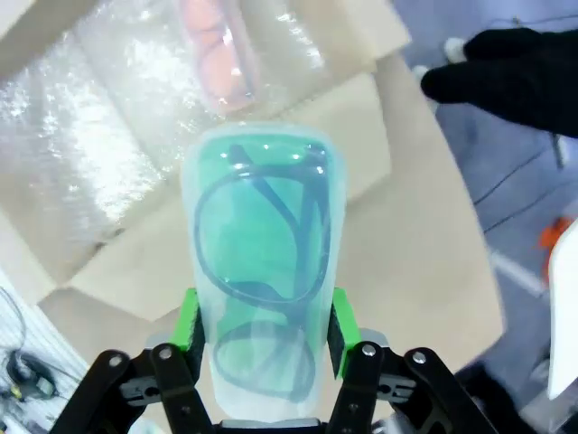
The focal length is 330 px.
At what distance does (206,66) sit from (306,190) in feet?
0.81

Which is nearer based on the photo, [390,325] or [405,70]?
[405,70]

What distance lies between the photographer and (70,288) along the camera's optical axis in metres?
0.37

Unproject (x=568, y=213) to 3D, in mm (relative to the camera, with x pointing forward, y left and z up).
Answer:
(1418, -1646, 57)

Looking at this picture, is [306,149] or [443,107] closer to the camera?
[306,149]

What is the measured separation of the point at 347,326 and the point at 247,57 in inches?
10.68

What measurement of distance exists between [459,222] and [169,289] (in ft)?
1.22

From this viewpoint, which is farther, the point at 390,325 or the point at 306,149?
the point at 390,325

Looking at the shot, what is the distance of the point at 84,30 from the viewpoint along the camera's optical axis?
0.28 metres

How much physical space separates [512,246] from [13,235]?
1.85 m

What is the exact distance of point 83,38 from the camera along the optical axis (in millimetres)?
281

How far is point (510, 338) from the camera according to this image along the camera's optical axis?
164.6 cm

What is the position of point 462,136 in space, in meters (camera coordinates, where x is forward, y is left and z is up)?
(1.245, -0.751, 0.374)

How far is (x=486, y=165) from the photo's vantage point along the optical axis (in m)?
1.29

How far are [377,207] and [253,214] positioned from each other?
0.29 metres

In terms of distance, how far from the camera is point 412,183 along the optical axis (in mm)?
377

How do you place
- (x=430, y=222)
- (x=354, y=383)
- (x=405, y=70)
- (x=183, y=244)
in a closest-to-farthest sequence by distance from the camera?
(x=354, y=383) → (x=183, y=244) → (x=405, y=70) → (x=430, y=222)

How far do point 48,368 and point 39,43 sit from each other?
2.290 feet

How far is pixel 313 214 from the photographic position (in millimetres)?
115

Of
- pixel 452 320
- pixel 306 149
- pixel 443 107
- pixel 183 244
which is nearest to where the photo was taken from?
pixel 306 149

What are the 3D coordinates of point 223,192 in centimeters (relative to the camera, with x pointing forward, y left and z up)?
(11.2, 2.3, 1.1)

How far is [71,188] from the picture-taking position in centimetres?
32.3

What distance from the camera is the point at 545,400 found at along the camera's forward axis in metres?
1.83
